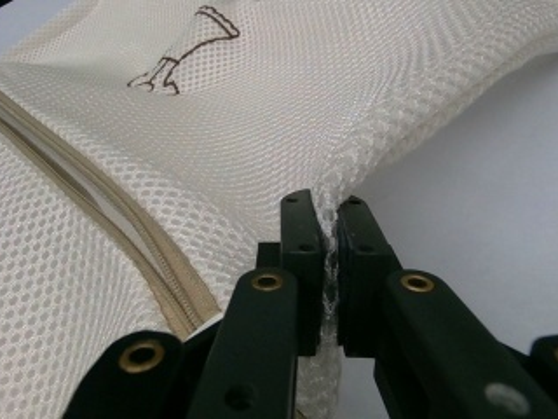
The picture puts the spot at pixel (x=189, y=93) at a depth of 22.8 centimetres.
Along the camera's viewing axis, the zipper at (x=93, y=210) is 14.5 centimetres out.
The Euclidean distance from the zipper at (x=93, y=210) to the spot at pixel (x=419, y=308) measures 12.6 centimetres.
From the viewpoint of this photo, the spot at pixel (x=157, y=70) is 25.0 centimetres away.
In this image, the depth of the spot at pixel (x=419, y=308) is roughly 6.3 centimetres.
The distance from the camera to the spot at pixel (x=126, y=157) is 14.0 centimetres.
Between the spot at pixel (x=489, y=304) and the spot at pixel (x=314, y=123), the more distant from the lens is the spot at pixel (x=314, y=123).
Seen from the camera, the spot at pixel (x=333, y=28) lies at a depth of 20.8 centimetres.
